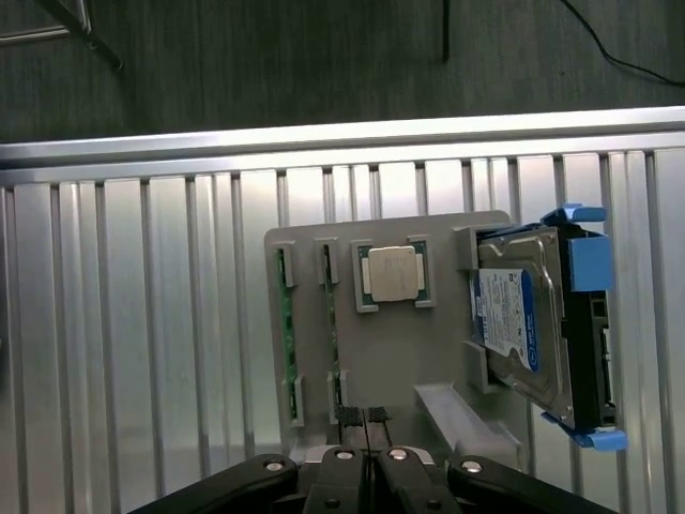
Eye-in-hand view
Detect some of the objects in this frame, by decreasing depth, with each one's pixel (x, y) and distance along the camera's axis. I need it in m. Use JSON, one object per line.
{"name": "black cable", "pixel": [95, 46], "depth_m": 1.136}
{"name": "gray plastic tray", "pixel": [397, 348], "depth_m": 0.353}
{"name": "green memory module", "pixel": [330, 298], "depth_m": 0.344}
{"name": "green memory module", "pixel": [288, 339], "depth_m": 0.340}
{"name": "computer processor chip", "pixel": [393, 275], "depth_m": 0.340}
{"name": "hard disk drive", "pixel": [538, 290], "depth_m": 0.228}

